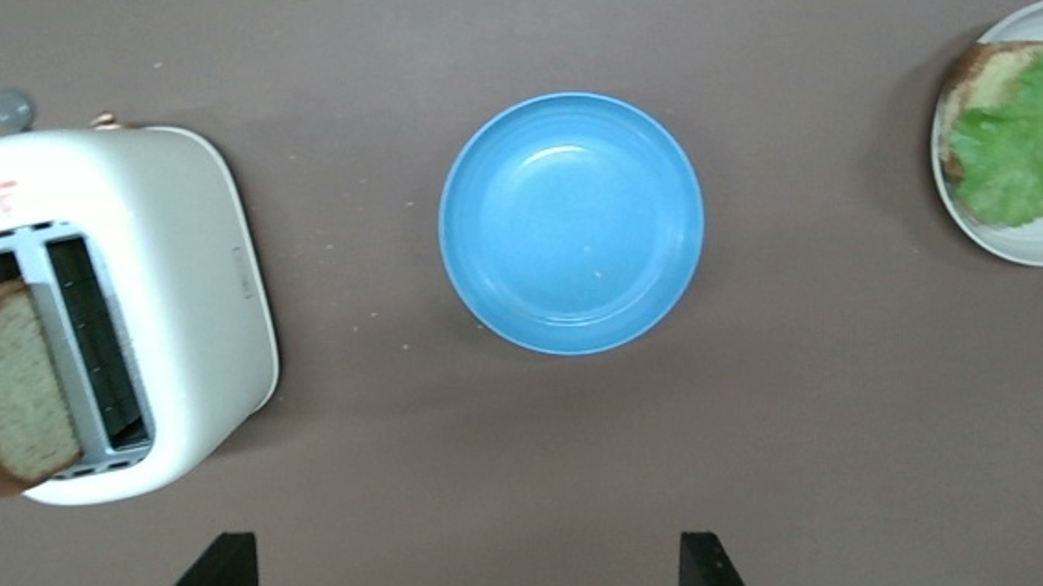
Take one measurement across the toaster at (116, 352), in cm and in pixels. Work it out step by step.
True size ≈ 21.6 cm
Edge pixels: (49, 131), (158, 487)
Size in the image = √((158 − 49)² + (487 − 131)²) = 372 px
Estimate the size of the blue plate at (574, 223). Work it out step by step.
True size ≈ 20.1 cm
Edge pixels: (439, 224), (704, 224)
Size in the image = 704 − 439 = 265 px
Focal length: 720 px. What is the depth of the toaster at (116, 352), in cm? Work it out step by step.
Distance from the camera = focal length × true size / size in the image = 720 × 21.6 / 372 = 41.8 cm
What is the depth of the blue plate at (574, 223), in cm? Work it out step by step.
Distance from the camera = focal length × true size / size in the image = 720 × 20.1 / 265 = 54.6 cm
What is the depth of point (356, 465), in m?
0.60
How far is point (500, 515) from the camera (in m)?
0.61
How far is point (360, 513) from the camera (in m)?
0.61
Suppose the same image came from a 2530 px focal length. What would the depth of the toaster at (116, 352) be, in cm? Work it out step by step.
Distance from the camera = focal length × true size / size in the image = 2530 × 21.6 / 372 = 146.9 cm
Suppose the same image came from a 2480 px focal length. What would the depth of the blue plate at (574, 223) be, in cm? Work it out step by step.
Distance from the camera = focal length × true size / size in the image = 2480 × 20.1 / 265 = 188.1 cm
